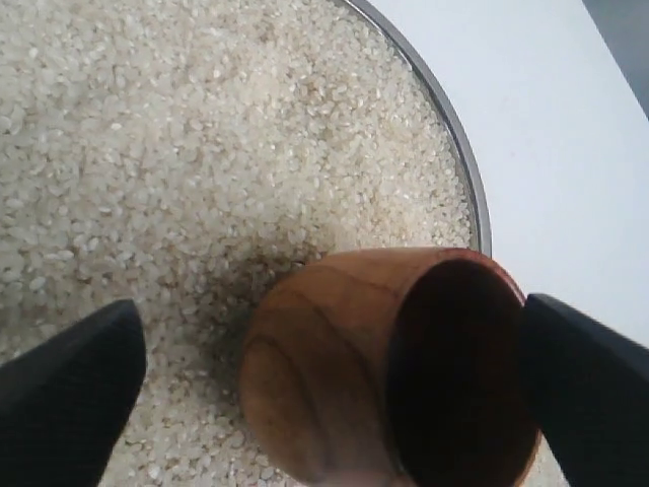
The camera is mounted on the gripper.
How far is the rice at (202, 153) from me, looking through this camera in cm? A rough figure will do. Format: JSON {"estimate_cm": 17}
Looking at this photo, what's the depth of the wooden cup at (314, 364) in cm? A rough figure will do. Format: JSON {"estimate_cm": 12}
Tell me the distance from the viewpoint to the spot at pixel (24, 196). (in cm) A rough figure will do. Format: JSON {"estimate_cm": 14}
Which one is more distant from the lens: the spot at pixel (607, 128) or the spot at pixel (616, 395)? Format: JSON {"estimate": "spot at pixel (607, 128)"}
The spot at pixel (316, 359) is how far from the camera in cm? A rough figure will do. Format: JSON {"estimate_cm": 12}
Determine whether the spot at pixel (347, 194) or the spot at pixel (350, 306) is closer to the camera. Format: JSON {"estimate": "spot at pixel (350, 306)"}
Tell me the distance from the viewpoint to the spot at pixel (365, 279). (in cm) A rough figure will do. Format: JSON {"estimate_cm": 12}
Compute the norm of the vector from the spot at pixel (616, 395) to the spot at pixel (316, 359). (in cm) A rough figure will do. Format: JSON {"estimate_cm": 6}
